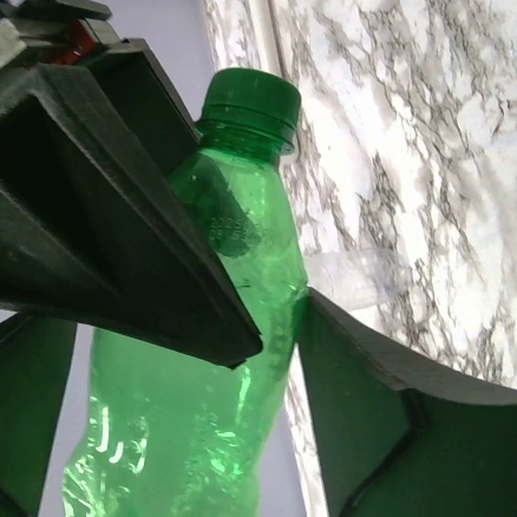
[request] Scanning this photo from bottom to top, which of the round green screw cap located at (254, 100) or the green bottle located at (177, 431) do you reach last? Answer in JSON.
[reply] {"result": "the round green screw cap"}
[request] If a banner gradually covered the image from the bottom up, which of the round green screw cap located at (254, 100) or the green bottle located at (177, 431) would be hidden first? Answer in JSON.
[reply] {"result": "the green bottle"}
